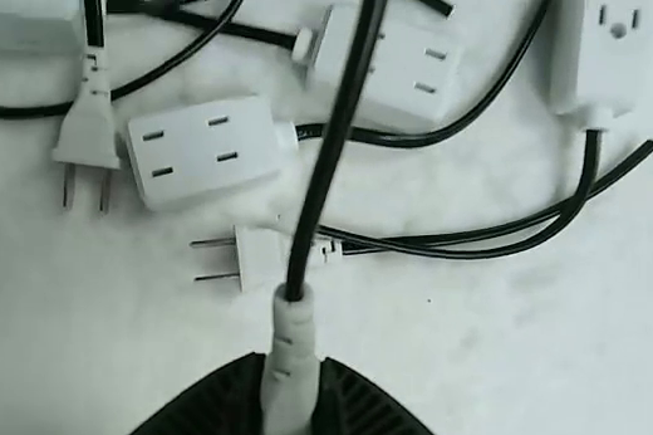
the outlet block, width
Answer:
Approx. 1.2 inches.
How long is the outlet block in reality?
Answer:
Approx. 2.2 inches.
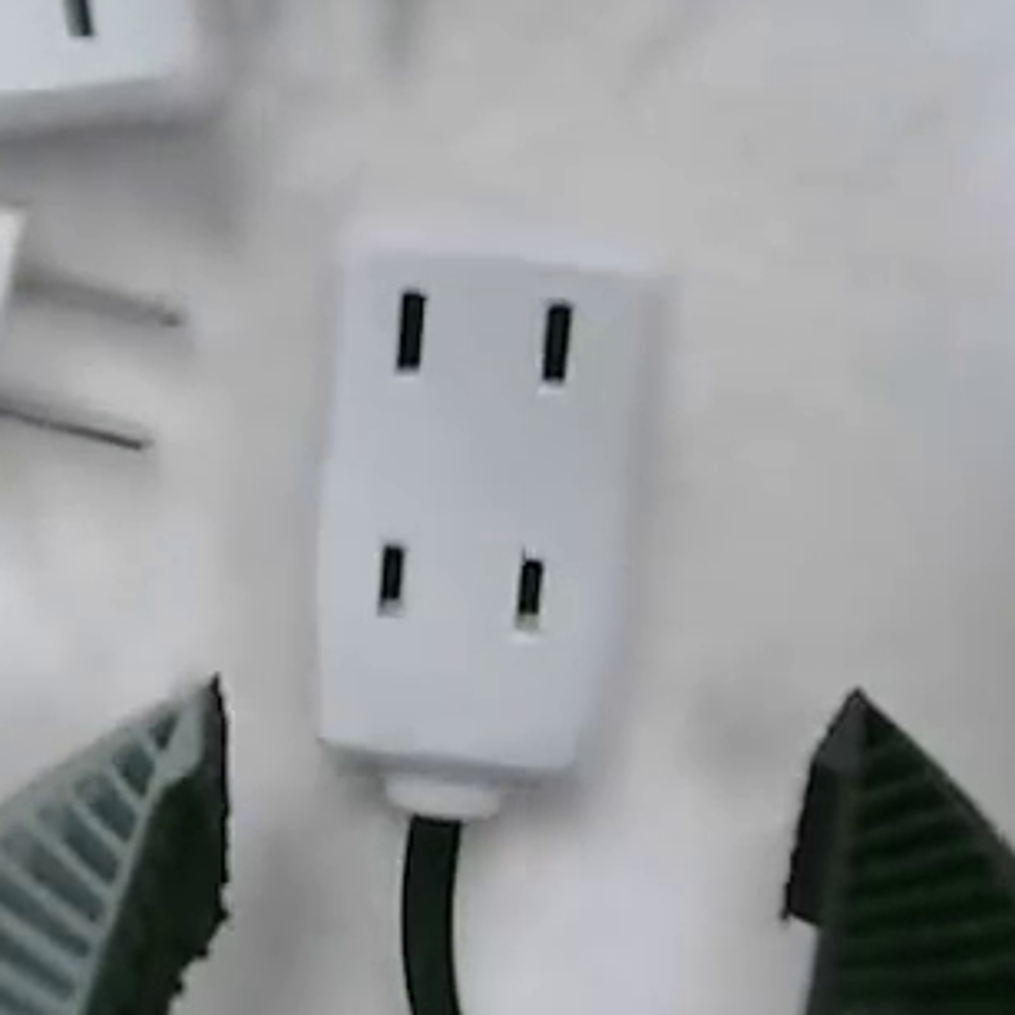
the white socket block, width
Answer:
Approx. 1.1 inches.
How long is the white socket block in reality?
Answer:
Approx. 1.9 inches.
